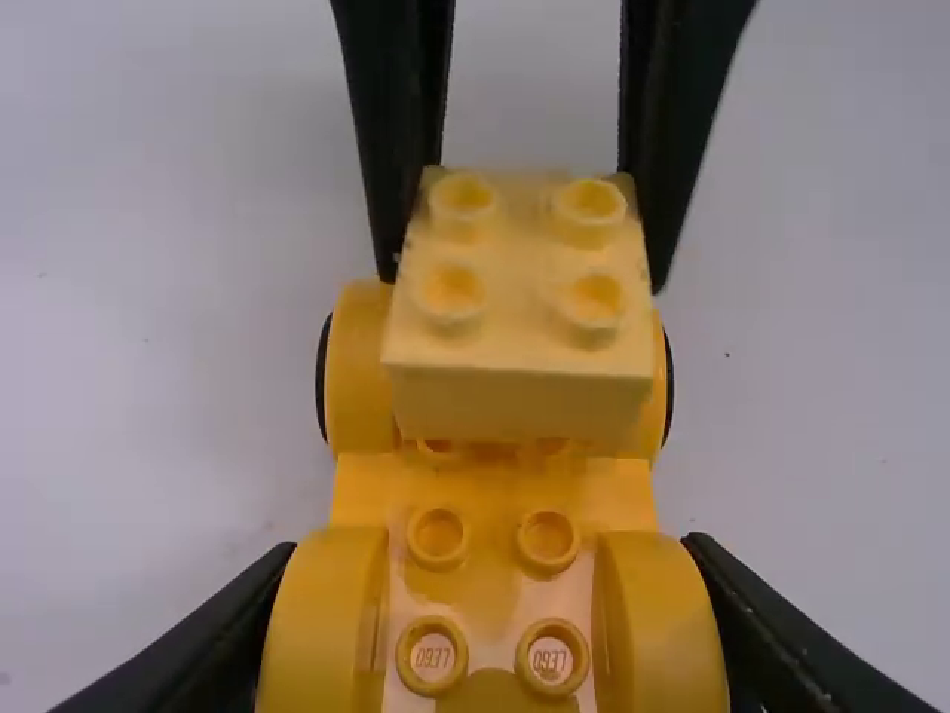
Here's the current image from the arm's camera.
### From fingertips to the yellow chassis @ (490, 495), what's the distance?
The gap is 1.4 centimeters.

